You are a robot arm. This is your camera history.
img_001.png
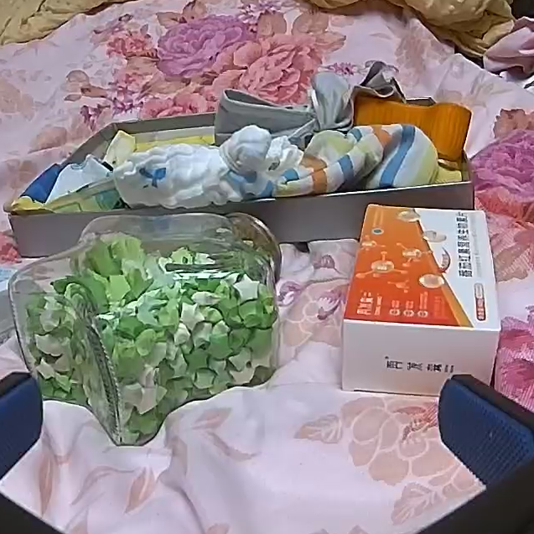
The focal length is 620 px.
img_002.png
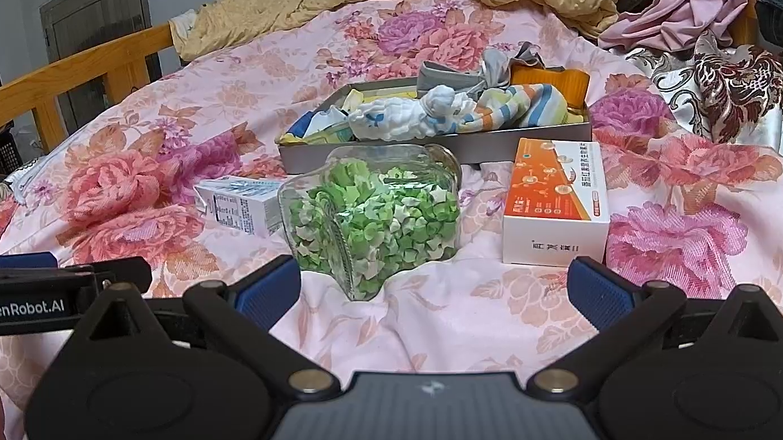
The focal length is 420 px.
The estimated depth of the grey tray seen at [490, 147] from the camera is 407mm.
